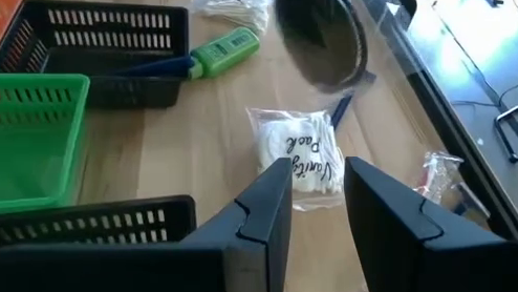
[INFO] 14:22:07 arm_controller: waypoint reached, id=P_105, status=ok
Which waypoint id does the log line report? The log line reports waypoint id P_105.
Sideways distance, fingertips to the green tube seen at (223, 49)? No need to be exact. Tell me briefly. From here, 0.09 metres to the left.
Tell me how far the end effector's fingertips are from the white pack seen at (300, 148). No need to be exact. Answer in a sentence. It measures 0.20 metres.
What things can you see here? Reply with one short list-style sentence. I can see black and green baskets, a green bottle, a bagged white pack, a dark rounded object, other clear bags and a black gripper.
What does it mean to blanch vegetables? Boil them briefly, then cool them in ice water
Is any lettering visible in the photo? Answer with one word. Yes
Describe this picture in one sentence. A black gripper is held over a light wooden surface with plastic baskets on the left, a green bottle, a dark rounded object and a white pack in a clear bag.
